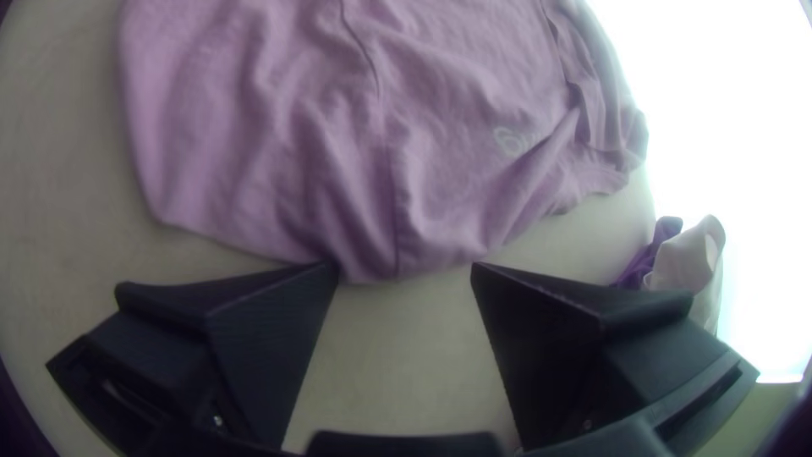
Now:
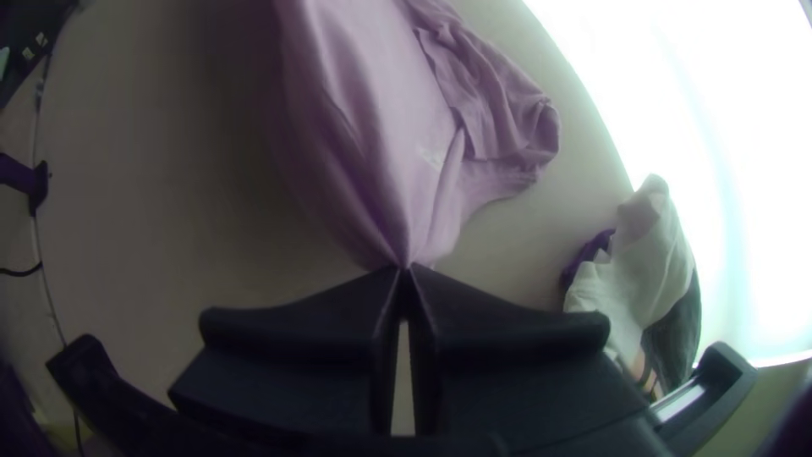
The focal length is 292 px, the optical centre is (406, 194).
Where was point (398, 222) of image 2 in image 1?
moved
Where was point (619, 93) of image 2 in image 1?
[643, 80]
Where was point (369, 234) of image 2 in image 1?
moved
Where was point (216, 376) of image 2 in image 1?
on the gripper
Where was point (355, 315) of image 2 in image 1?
on the gripper
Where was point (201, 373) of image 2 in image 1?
on the gripper
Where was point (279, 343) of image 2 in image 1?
on the gripper
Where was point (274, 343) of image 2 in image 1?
on the gripper
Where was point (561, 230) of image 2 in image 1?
[591, 271]
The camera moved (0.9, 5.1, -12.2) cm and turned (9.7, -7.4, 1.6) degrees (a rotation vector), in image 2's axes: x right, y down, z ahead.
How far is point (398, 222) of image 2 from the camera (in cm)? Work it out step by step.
Same point in image 1: it moved, so can't triangulate
Depth by eye ≈ 11.8 cm
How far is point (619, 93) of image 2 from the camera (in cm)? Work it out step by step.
Same point in image 1: (643, 80)
Lens distortion: too large to triangulate
Depth by eye ≈ 41.9 cm
